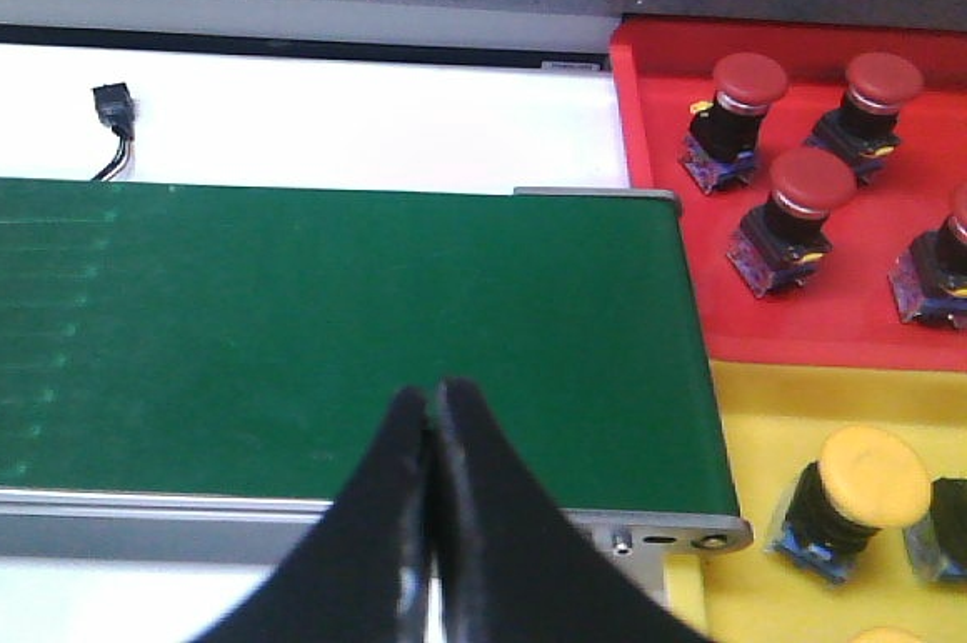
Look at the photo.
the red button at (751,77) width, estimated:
4 centimetres.
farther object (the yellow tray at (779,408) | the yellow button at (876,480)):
The yellow tray.
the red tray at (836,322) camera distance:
43 centimetres.
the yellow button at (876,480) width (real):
4 centimetres.
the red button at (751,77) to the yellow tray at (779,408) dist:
17 centimetres.
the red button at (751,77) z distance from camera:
43 centimetres.
